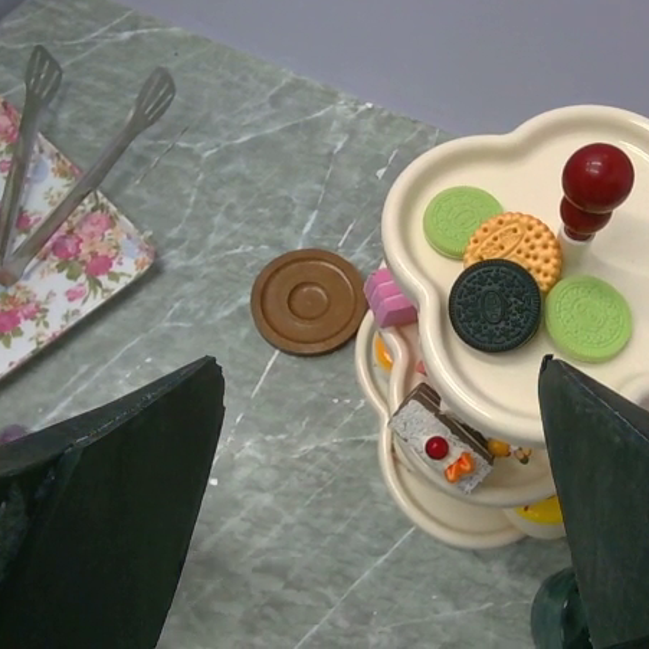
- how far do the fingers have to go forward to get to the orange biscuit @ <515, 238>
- 12 cm.
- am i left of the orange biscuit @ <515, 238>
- Yes.
